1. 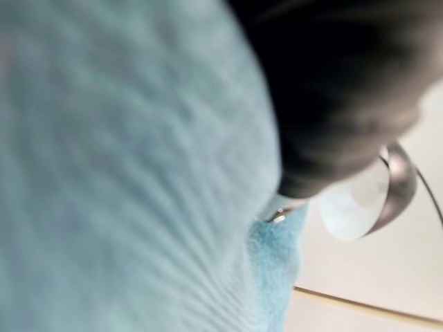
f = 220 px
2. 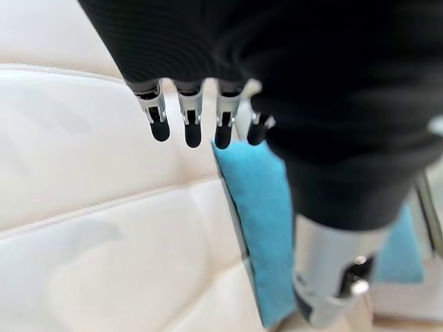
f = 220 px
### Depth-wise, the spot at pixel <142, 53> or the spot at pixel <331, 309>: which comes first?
That's the spot at pixel <142, 53>.

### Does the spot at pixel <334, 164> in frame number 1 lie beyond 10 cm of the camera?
no

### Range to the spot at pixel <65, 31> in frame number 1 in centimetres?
Around 3.5 cm.

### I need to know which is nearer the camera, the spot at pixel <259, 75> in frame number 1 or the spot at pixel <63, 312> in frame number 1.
The spot at pixel <63, 312> in frame number 1 is nearer the lens.

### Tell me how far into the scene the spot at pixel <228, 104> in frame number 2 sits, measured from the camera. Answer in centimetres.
About 15.5 cm.

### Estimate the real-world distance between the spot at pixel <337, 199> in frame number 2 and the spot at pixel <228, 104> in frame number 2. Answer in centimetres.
I get 11.2 cm.

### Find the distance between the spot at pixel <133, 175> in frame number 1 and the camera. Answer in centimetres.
3.6 cm, roughly.

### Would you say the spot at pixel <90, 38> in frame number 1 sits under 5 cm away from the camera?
yes

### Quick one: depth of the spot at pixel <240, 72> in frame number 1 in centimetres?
Roughly 4.7 cm from the viewpoint.

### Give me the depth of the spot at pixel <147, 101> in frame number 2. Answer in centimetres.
Around 14.7 cm.

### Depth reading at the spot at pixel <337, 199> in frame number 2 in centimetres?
Around 6.6 cm.

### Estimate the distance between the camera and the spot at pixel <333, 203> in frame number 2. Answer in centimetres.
The depth is 6.8 cm.

